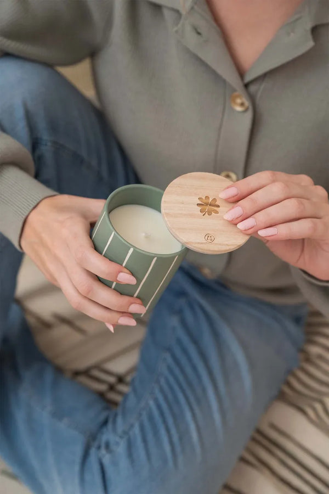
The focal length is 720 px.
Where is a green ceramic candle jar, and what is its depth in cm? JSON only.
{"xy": [129, 251], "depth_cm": 59.1}
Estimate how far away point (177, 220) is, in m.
0.596
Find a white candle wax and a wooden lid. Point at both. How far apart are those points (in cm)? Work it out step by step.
White candle wax: at (143, 229), depth ≈ 63.8 cm
Wooden lid: at (200, 213), depth ≈ 60.7 cm
Offset across the image ≈ 5.0 cm
Depth offset = 63.8 − 60.7 = 3.1 cm
Straight-line distance = √(offset across the image² + depth offset²) = √(5.0² + 3.1²) = 5.9 cm
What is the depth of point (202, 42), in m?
0.708
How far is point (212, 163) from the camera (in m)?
0.775
